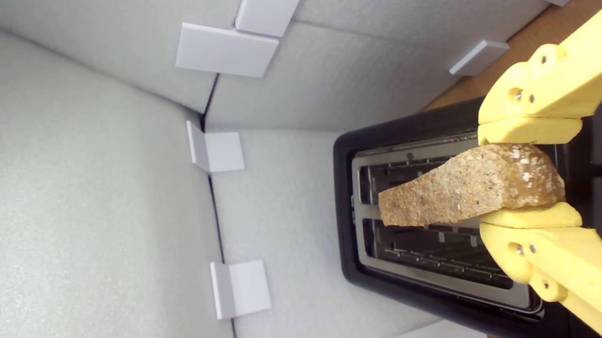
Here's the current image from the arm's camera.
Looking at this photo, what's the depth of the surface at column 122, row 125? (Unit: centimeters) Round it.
I'd say 44 centimeters.
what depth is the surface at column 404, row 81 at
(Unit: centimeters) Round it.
Somewhere near 63 centimeters.
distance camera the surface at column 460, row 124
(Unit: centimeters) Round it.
It's about 36 centimeters away.
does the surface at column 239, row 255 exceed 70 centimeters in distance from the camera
nope
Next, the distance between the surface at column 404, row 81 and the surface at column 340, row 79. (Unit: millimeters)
roughly 130 millimeters
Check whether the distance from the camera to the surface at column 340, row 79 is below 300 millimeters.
nope
